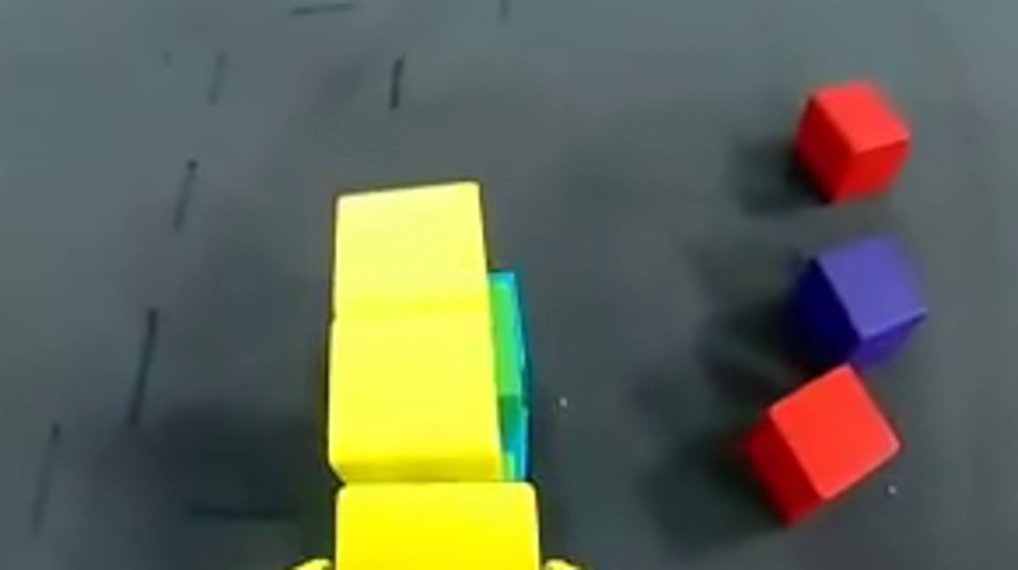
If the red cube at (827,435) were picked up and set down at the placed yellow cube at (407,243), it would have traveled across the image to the left.
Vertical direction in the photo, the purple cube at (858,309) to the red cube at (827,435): down.
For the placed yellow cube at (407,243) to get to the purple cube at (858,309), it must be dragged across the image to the right.
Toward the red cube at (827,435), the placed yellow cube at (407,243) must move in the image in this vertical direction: down.
